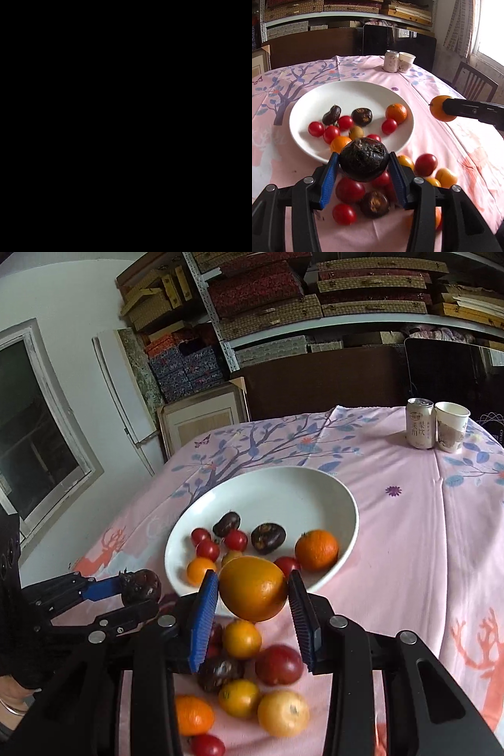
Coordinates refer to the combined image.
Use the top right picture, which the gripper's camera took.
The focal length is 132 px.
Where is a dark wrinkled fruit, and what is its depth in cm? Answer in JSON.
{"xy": [364, 159], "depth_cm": 10.3}
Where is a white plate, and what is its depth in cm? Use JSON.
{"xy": [314, 108], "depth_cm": 29.4}
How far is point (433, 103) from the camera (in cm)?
14.1
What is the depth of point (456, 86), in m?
0.816
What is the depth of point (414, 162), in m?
0.221
